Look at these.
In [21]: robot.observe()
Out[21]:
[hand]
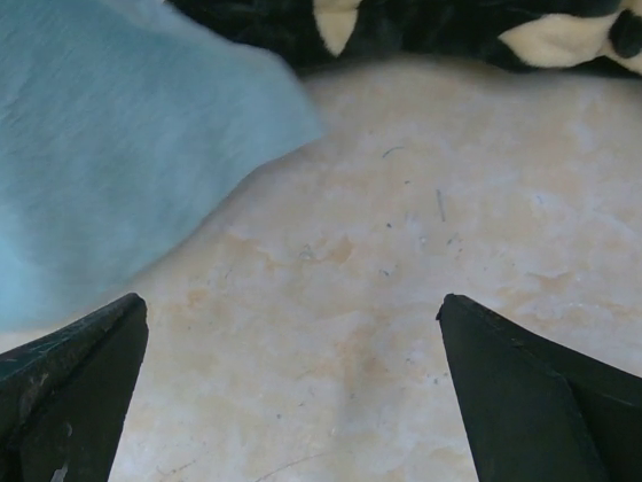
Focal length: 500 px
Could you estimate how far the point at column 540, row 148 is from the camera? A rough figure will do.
35 cm
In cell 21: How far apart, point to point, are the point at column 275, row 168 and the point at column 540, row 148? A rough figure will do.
19 cm
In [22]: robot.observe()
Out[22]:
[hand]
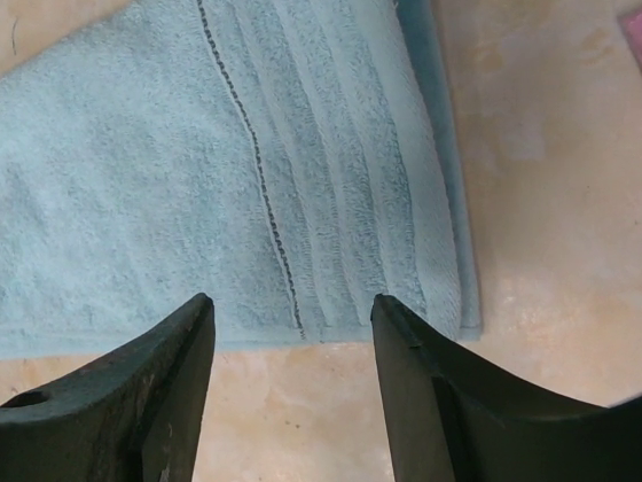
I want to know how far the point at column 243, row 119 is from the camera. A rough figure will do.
19 cm
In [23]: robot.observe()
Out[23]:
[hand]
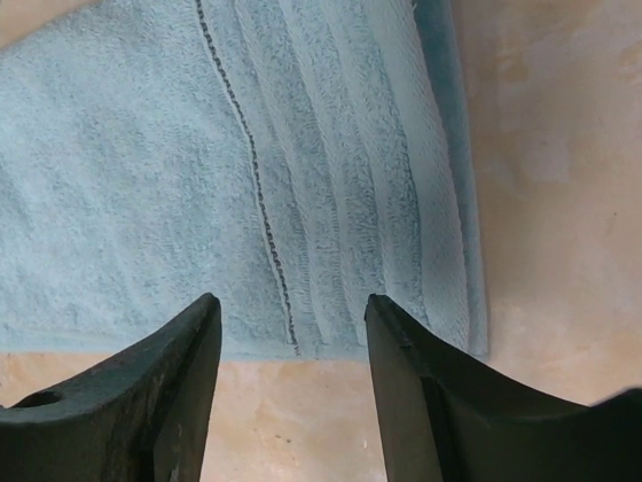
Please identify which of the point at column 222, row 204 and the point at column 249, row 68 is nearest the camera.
the point at column 249, row 68
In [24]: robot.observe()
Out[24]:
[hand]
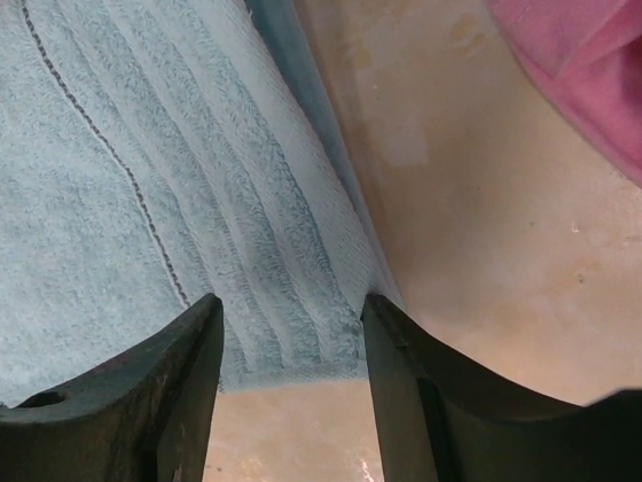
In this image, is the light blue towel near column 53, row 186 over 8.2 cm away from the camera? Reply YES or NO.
YES
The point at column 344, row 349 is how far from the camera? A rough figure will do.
16 cm
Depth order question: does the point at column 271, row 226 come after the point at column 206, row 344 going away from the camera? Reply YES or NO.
YES
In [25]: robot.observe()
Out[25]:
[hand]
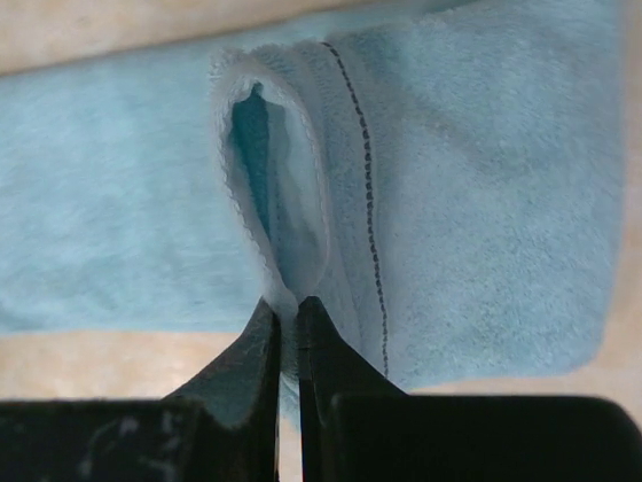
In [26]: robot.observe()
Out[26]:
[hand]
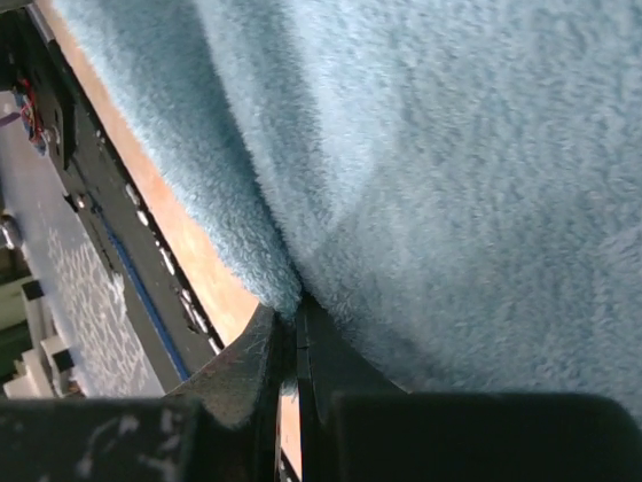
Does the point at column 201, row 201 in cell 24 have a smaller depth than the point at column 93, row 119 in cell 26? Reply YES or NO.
YES
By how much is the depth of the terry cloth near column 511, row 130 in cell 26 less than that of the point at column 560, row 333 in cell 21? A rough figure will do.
23 cm
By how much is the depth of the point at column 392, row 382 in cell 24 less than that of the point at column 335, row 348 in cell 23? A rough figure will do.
9 cm
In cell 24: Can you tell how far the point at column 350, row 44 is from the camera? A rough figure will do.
13 cm
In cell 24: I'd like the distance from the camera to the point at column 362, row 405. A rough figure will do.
18 cm
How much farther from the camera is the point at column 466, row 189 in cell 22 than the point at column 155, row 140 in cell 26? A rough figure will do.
4 cm
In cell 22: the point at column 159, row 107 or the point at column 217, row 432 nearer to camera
the point at column 159, row 107
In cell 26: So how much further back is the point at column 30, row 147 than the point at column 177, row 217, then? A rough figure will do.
23 cm
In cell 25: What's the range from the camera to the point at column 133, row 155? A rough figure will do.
25 cm
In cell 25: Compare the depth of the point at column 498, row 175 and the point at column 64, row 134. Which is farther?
the point at column 64, row 134
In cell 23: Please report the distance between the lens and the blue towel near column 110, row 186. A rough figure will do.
21 cm
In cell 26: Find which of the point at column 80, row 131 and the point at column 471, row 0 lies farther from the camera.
the point at column 80, row 131
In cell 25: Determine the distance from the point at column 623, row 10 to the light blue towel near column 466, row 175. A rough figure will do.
8 cm
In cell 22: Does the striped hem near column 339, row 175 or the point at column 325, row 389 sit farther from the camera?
the point at column 325, row 389
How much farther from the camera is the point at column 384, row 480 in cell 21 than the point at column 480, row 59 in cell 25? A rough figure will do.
11 cm
